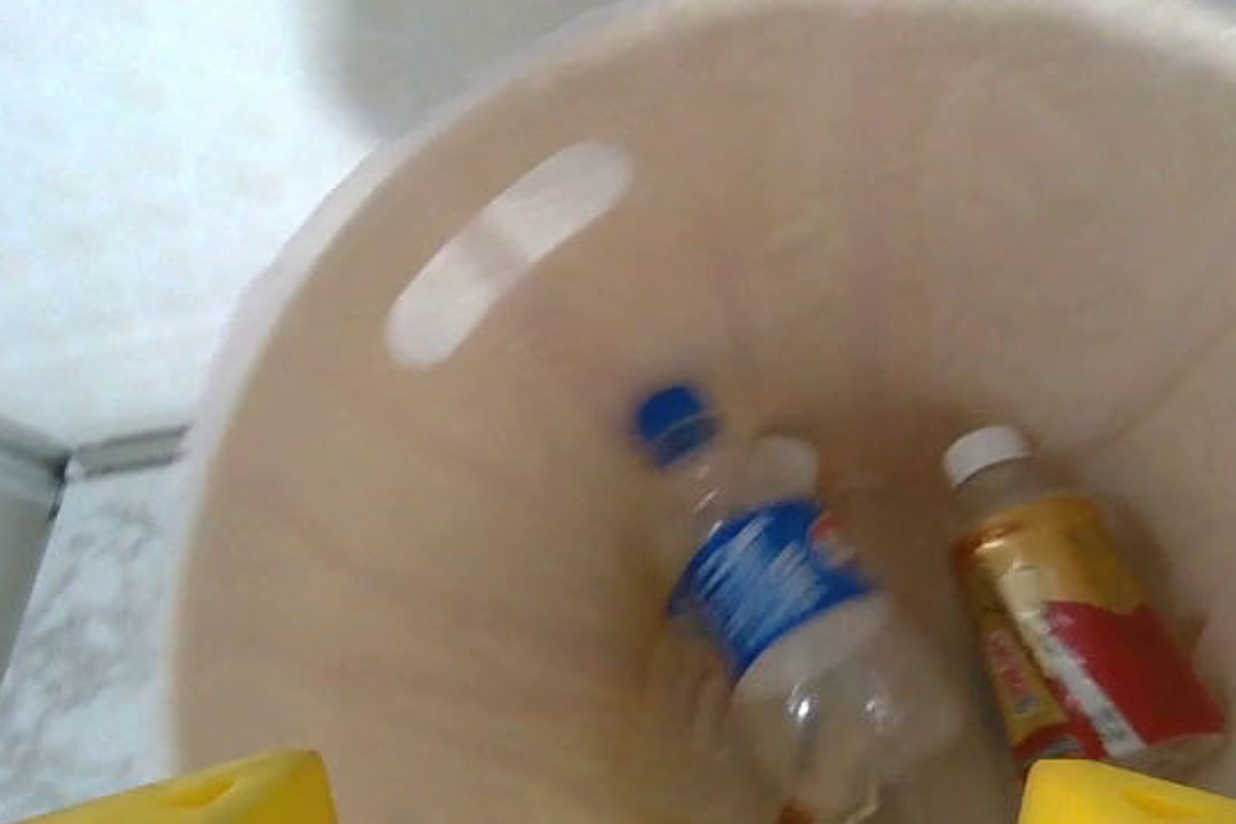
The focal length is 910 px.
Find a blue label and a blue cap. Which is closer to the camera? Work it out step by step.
Blue label: pixel (776, 567), depth ≈ 31.2 cm
Blue cap: pixel (675, 422), depth ≈ 34.8 cm
Depths: 31.2 < 34.8
Closer: blue label
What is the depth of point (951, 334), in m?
0.327
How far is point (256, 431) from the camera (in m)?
0.230
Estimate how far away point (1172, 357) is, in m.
0.239
